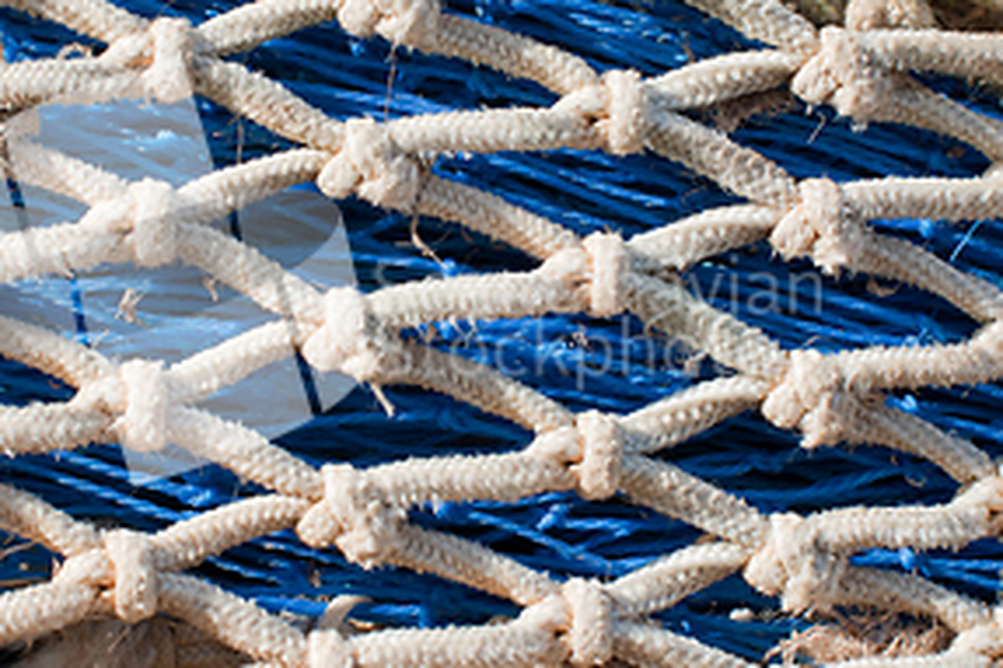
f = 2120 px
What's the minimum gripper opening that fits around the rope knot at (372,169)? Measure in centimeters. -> Probably around 1.6 centimetres.
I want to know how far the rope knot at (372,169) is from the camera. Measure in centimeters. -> Its depth is about 36.7 centimetres.
